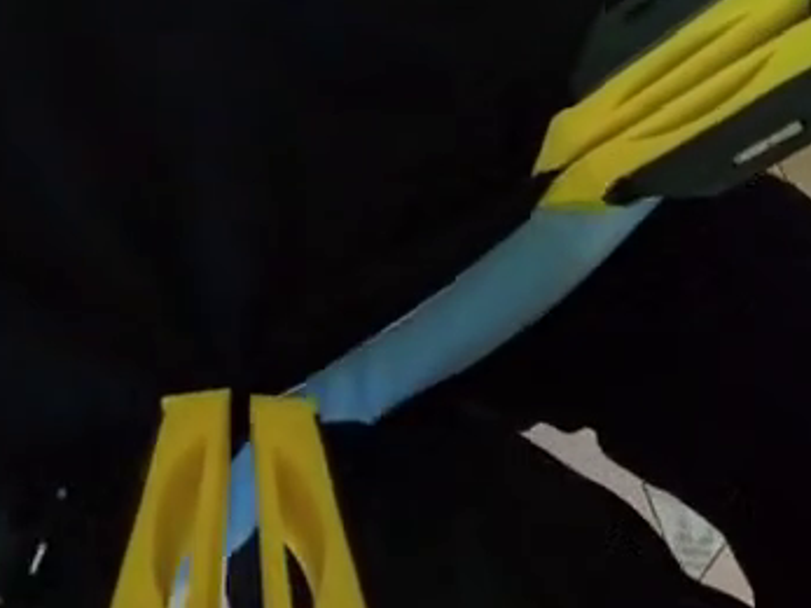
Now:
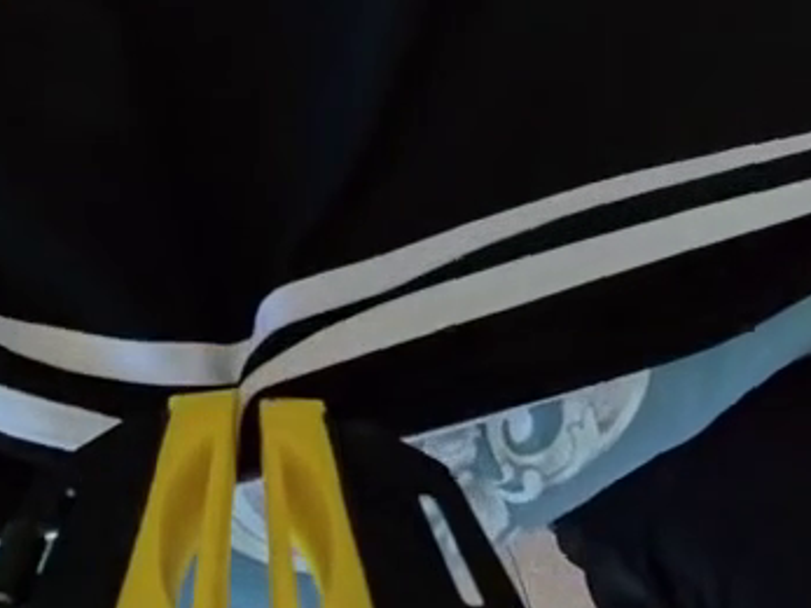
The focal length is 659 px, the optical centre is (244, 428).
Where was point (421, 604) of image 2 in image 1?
on the gripper
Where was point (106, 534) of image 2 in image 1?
on the gripper
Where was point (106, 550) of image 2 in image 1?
on the gripper
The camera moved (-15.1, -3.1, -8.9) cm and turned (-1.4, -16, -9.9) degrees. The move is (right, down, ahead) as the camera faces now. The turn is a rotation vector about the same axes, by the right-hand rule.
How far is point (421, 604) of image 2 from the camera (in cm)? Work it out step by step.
Match in image 1: it moves with the camera, so can't triangulate
Depth by eye ≈ 8.3 cm
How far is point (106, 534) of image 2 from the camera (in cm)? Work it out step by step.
Match in image 1: it moves with the camera, so can't triangulate
Depth by eye ≈ 9.2 cm
